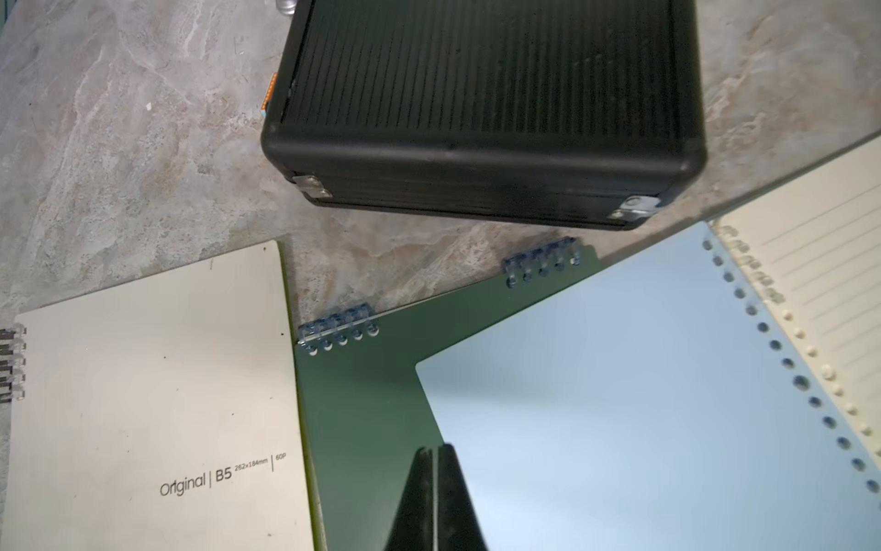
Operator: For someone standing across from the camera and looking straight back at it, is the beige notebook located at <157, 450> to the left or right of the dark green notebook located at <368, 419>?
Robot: right
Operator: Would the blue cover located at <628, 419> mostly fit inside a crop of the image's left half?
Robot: no
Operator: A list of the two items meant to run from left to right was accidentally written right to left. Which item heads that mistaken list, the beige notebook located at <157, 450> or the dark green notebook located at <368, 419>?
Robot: the dark green notebook
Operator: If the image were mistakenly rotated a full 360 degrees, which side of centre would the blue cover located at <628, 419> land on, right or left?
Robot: right
